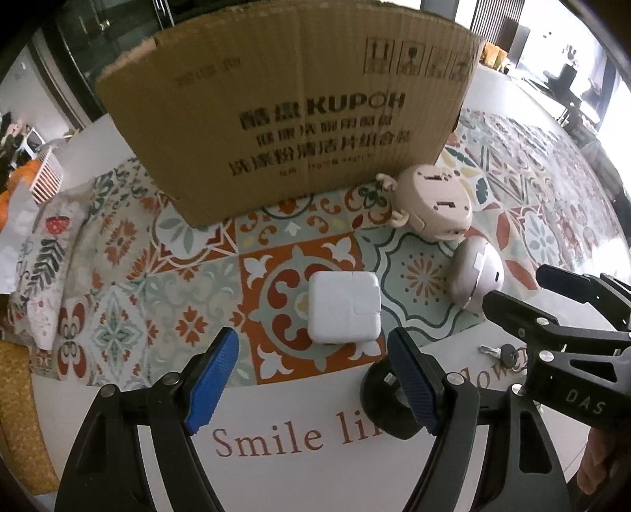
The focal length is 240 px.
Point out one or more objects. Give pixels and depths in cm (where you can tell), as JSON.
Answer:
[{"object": "printed cloth", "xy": [43, 252]}, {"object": "white charger cube", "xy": [344, 307], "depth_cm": 14.1}, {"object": "woven mat", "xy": [15, 413]}, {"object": "silver egg-shaped case", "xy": [475, 277], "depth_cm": 14.4}, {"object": "brown cardboard box", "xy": [292, 110], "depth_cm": 11.5}]

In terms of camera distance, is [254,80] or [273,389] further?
[273,389]

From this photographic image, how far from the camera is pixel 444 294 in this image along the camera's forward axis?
0.170 m

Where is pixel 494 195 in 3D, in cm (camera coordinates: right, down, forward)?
(20.1, -8.0, 20.4)

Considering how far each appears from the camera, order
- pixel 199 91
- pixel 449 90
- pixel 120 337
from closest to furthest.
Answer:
pixel 199 91 → pixel 449 90 → pixel 120 337

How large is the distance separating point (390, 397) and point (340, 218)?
0.139 metres

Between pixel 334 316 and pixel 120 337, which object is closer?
pixel 334 316

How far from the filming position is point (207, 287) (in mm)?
178

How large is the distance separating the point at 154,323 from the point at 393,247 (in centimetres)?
20.7

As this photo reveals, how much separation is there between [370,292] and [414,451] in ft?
0.418

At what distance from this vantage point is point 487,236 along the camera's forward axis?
7.33 inches

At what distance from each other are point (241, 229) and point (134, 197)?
157 millimetres

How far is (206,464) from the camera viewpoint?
0.128 m

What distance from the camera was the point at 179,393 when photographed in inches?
2.61

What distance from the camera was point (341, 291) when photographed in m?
0.144

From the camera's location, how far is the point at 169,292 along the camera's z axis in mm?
177

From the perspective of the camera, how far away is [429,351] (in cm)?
15.5

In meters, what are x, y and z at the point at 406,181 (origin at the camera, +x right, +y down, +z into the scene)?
(0.071, -0.066, 0.166)
